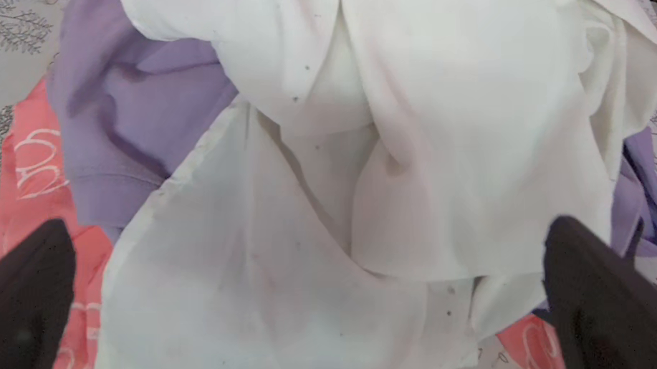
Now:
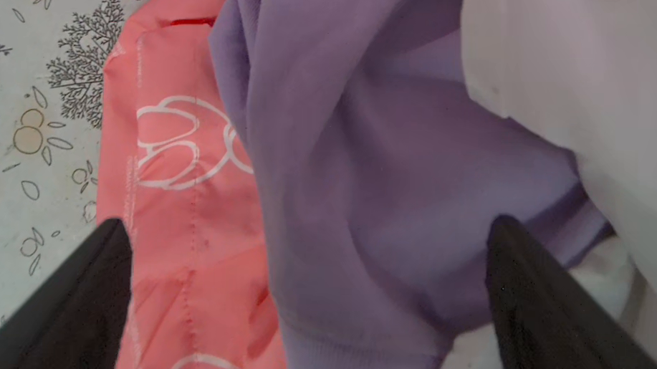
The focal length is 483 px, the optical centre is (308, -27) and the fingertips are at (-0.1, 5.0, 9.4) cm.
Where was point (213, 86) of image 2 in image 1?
[61, 120]
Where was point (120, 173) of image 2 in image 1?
[9, 206]
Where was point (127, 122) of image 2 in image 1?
[13, 167]
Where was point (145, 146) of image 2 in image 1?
[21, 170]
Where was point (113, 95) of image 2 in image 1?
[7, 162]
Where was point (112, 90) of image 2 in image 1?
[6, 159]
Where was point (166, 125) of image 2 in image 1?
[34, 153]
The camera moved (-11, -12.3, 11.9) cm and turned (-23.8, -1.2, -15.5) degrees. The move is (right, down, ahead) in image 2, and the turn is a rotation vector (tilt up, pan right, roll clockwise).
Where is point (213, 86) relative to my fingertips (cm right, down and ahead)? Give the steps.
Same point in image 1: (61, 120)
Lens distortion: small
With the camera's turn undone = (61, 120) rotated by (23.8, 1.2, 15.5) degrees = (73, -152)
Parallax in y = -152 - 86 = -238 px
Pixels from centre = -152 - (-27) = -125 px
Depth = (focal length * move down - pixels from centre * move ahead) / parallax = (483 * (-12.3) - (-125) * 11.9) / (-238) = (-5940.9 - (-1487.5)) / (-238) = -4453.4 / (-238) = 18.7 cm
Right of the camera ~ -3.7 cm
Down from the camera ~ 4.1 cm
From the fingertips = (right, down, depth) - fingertips = (-3.7, 4.1, 18.7) - (-0.1, 5.0, 9.4) = (-3.6, -0.9, 9.3) cm
Would closing now pinch that exact spot? no
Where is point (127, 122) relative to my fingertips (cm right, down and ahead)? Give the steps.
Same point in image 1: (13, 167)
Lens distortion: small
With the camera's turn undone = (13, 167) rotated by (23.8, 1.2, 15.5) degrees = (26, -120)
Parallax in y = -120 - 122 = -242 px
Pixels from centre = -120 - (-27) = -93 px
Depth = (focal length * move down - pixels from centre * move ahead) / parallax = (483 * (-12.3) - (-93) * 11.9) / (-242) = (-5940.9 - (-1106.7)) / (-242) = -4834.2 / (-242) = 20.0 cm
Right of the camera ~ -7.5 cm
Down from the camera ~ 5.8 cm
From the fingertips = (right, down, depth) - fingertips = (-7.5, 5.8, 20.0) - (-0.1, 5.0, 9.4) = (-7.4, 0.8, 10.6) cm
Would closing now pinch that exact spot? no
